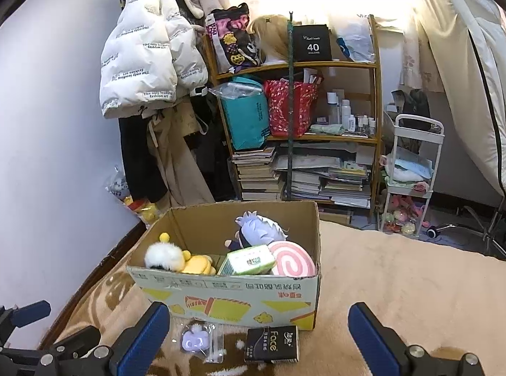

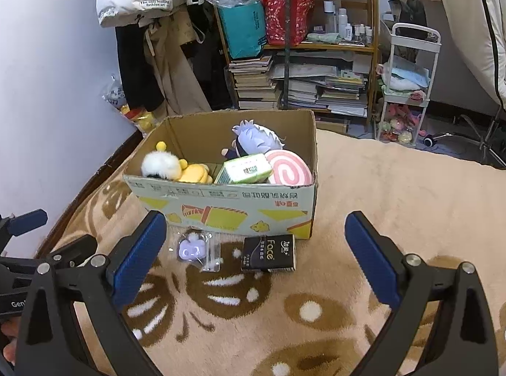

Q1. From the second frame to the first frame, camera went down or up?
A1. up

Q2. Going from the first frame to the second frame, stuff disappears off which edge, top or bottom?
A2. top

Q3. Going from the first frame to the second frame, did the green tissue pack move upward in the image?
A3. yes

